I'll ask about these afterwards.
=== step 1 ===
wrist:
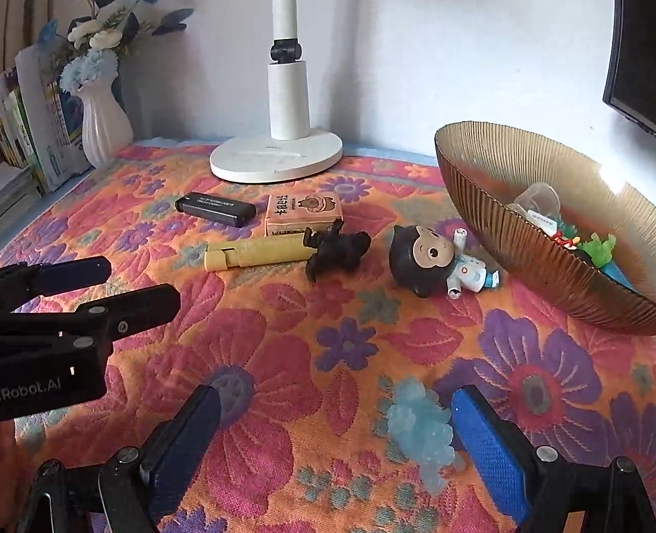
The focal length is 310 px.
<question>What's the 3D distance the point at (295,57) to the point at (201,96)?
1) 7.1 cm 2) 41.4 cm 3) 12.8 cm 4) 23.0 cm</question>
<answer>4</answer>
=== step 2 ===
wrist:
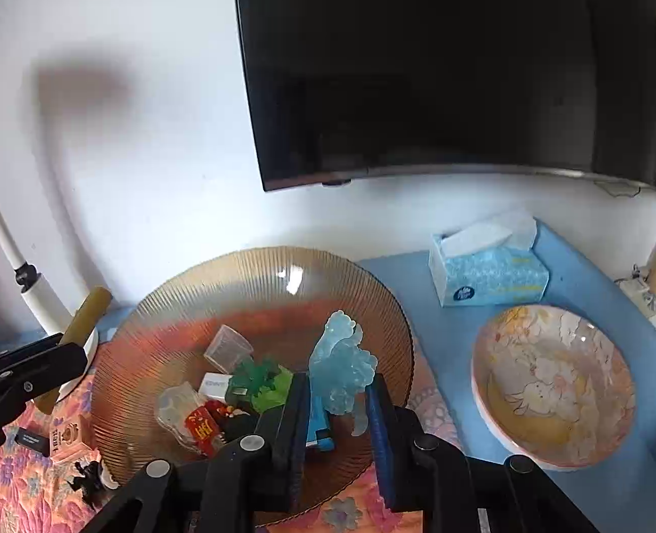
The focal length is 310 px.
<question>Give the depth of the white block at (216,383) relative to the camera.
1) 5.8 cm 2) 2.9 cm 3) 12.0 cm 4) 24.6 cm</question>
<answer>4</answer>
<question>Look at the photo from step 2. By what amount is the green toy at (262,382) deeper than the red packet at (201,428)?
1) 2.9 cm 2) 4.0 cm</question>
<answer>2</answer>
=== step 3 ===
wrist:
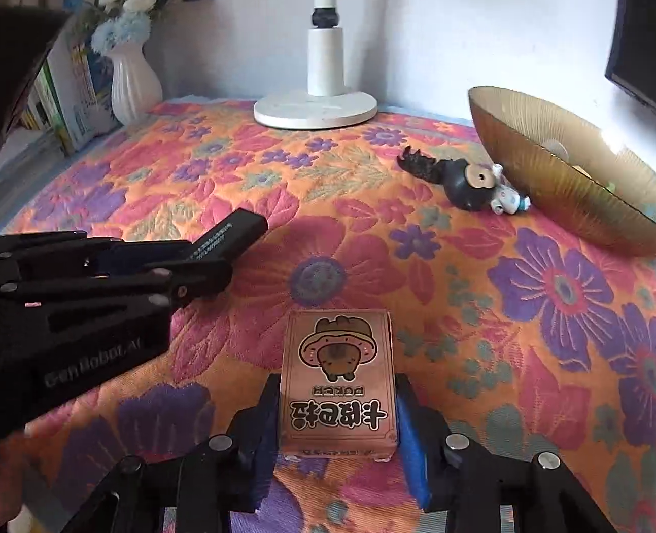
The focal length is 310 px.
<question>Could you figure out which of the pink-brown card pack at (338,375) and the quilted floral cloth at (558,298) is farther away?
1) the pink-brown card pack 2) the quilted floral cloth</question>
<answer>2</answer>
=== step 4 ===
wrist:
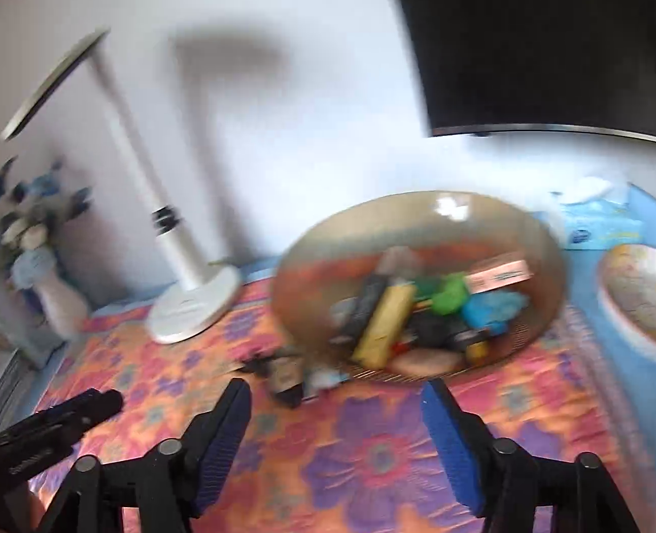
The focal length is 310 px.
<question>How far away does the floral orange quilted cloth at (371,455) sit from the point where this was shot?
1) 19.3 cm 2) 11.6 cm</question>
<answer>1</answer>
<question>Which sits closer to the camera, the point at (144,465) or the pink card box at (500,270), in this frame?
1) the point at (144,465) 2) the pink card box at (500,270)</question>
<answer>1</answer>
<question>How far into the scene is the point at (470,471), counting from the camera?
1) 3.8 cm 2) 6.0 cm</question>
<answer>2</answer>
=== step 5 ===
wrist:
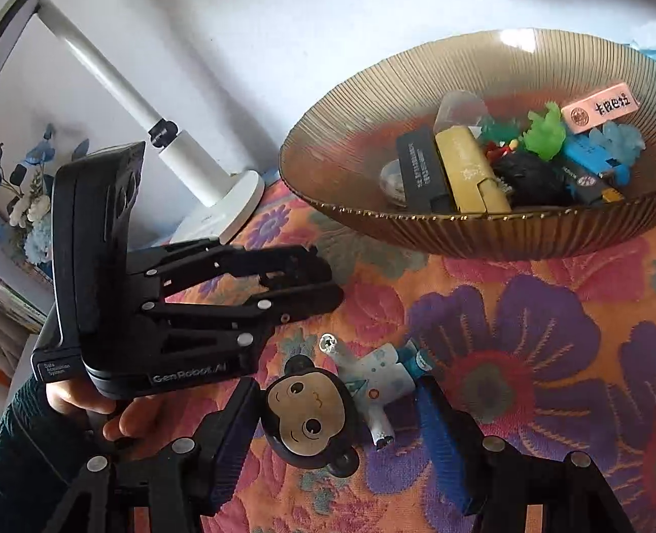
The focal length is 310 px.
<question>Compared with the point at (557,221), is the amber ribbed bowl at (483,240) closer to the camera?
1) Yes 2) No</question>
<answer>2</answer>
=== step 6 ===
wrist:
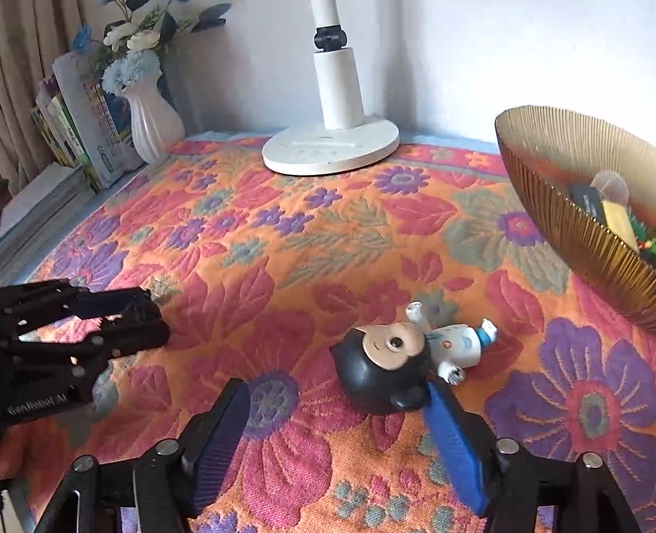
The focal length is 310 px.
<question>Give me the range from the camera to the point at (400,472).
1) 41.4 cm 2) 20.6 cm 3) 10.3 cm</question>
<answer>3</answer>
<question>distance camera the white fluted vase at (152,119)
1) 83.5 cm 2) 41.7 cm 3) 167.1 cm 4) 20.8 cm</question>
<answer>2</answer>
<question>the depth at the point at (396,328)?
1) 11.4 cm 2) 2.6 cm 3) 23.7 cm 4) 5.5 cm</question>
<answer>1</answer>
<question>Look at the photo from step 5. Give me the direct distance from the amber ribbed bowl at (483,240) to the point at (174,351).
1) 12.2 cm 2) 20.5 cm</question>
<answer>1</answer>
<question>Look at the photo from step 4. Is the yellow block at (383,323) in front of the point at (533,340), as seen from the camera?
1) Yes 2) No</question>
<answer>2</answer>
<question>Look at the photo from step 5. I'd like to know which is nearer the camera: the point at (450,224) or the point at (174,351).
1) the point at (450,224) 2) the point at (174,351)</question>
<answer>1</answer>
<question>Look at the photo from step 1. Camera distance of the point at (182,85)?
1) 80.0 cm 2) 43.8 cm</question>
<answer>2</answer>
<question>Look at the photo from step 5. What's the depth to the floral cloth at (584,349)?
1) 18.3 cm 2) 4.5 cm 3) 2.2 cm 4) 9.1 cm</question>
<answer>4</answer>
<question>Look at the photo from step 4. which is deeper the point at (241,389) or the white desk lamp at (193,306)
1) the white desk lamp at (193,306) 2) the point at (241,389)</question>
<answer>1</answer>
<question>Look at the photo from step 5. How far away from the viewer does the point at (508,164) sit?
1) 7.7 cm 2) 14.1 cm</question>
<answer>2</answer>
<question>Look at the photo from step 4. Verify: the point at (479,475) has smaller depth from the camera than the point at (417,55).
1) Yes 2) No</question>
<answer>1</answer>
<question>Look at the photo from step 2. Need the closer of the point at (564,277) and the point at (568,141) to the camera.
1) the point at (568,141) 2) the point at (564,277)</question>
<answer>1</answer>
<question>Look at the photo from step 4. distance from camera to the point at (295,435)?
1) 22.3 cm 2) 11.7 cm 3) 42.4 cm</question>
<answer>1</answer>
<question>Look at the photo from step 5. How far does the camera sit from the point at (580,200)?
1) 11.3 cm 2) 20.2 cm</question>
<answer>1</answer>
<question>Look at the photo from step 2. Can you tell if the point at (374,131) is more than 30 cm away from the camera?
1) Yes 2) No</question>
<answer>2</answer>
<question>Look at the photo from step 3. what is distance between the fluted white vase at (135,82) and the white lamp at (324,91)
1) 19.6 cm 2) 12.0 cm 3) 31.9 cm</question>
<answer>3</answer>
